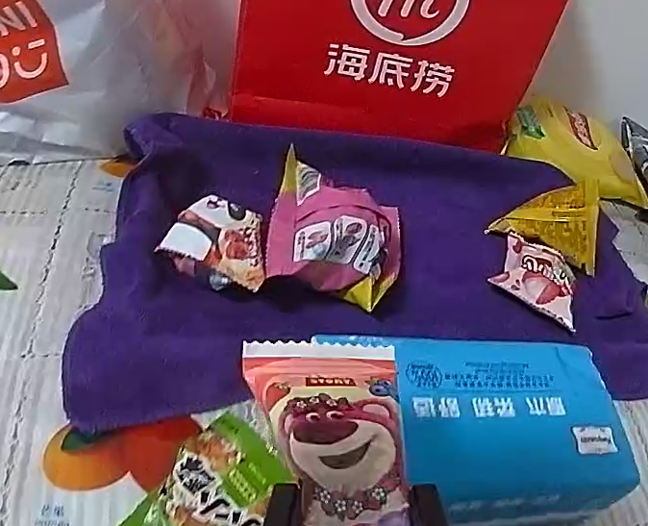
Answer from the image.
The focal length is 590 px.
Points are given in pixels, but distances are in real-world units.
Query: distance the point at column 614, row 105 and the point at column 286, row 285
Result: 0.464 meters
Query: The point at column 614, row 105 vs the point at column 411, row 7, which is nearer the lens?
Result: the point at column 411, row 7
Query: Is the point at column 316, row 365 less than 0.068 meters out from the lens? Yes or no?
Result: no
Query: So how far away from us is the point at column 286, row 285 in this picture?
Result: 0.357 meters
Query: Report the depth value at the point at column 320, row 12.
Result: 0.389 meters
